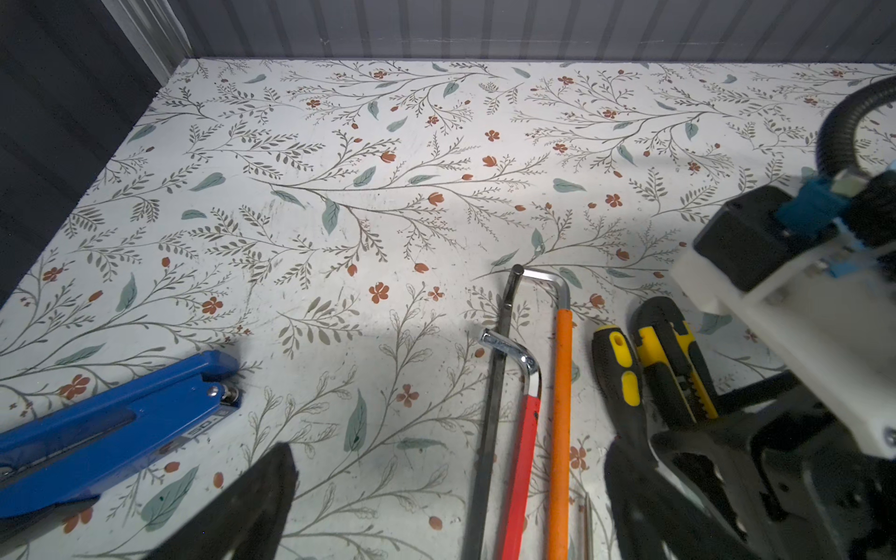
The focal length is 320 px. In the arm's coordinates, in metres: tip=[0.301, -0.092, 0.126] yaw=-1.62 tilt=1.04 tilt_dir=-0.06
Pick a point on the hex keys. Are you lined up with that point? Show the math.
Hex keys: at (558, 388)
Where the gripper would land if lowered vertically: (445, 480)
Offset right in the image ≈ 0.077 m
Offset up in the image ≈ 0.048 m
Image right, in the arm's axes = (cos(yaw), sin(yaw)) = (cos(-1.62), sin(-1.62)) = (-0.049, -0.999)
Image up, in the arm's axes = (-sin(yaw), cos(yaw)) = (0.999, -0.049)
Move = offset right × image right + offset up × image up = 0.077 × (-0.049, -0.999) + 0.048 × (0.999, -0.049) = (0.044, -0.079) m
New position = tip + move = (0.301, -0.092) + (0.044, -0.079) = (0.345, -0.171) m
Distance to move = √(0.044² + (-0.079)²) = 0.090 m
Lined up (within 0.02 m)? 0.090 ≥ 0.02, so no
